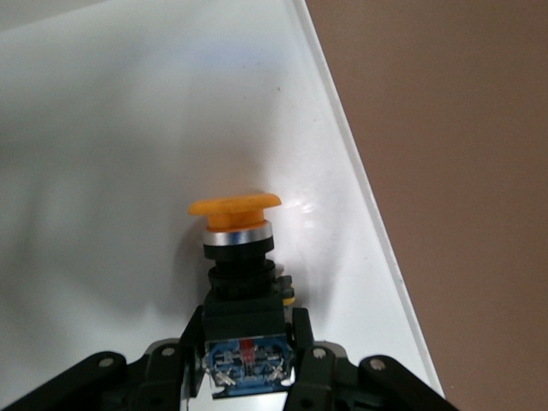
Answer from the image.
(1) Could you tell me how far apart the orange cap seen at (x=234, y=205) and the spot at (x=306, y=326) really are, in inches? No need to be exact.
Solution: Approximately 2 inches
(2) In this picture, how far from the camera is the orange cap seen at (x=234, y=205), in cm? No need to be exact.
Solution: Approximately 13 centimeters
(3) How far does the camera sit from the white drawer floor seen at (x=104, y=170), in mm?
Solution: Approximately 152 millimeters
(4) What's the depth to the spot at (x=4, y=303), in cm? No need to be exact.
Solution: Approximately 15 centimeters
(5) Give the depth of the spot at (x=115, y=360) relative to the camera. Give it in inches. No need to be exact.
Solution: Approximately 4 inches
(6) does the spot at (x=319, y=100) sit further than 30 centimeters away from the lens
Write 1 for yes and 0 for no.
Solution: 0
